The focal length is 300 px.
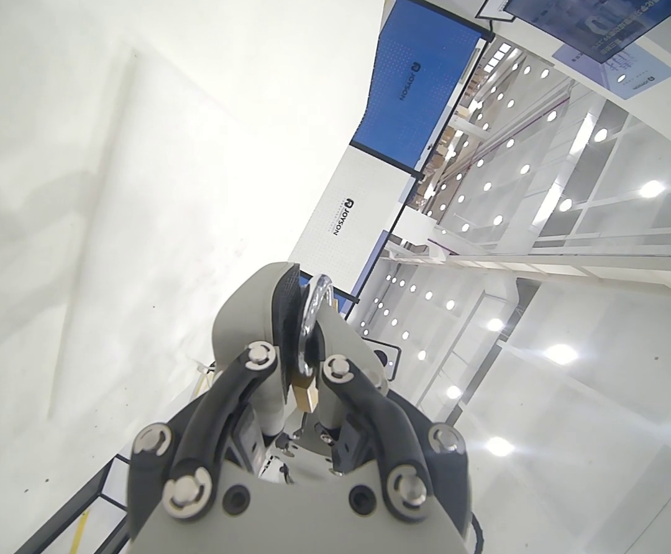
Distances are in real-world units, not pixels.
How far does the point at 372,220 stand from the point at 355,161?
0.58 meters

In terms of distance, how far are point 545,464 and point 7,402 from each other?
321.12 inches

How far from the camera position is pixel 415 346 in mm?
12198

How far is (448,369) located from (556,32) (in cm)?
969.2

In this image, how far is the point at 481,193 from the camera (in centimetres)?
1199.5

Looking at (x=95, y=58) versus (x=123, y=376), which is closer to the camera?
(x=95, y=58)

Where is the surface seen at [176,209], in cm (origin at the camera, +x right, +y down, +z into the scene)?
(-9.2, -3.9, 16.6)

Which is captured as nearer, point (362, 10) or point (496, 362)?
point (362, 10)

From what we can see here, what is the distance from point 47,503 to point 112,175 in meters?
0.26

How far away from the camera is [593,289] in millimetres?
6743

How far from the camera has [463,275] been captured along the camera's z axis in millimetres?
11502

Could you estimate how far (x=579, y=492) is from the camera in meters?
5.04

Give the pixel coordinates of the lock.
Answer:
[305, 395]

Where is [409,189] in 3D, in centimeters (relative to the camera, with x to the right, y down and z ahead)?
(70.8, -83.8, 296.9)

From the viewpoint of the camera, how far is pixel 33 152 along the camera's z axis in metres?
0.08

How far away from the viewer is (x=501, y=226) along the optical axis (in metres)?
10.11

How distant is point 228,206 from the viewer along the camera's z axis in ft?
0.76

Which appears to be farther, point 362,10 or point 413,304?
point 413,304
